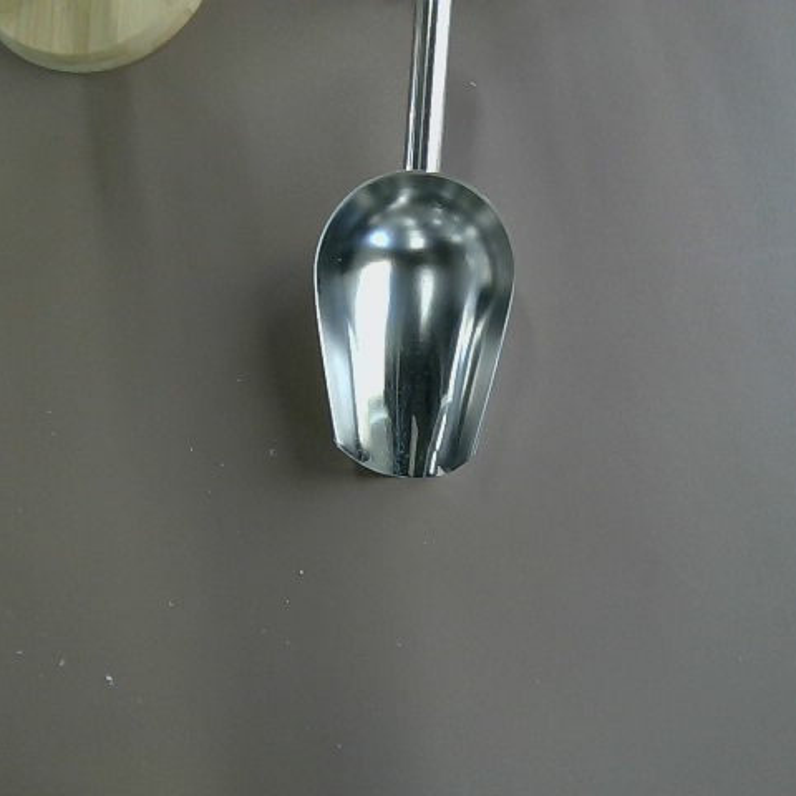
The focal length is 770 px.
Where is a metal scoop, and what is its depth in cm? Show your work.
Position in the image: (413, 256)
Endpoints: (414, 43), (414, 476)
Apparent size = 476 - 43 = 433 px
True size ≈ 21.0 cm
Distance = focal length × true size / apparent size = 770 × 21.0 / 433 = 37.3 cm
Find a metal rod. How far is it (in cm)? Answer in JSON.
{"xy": [425, 131], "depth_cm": 36.7}
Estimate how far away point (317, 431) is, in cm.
40.2
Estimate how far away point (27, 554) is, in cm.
40.6
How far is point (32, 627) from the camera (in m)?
0.400
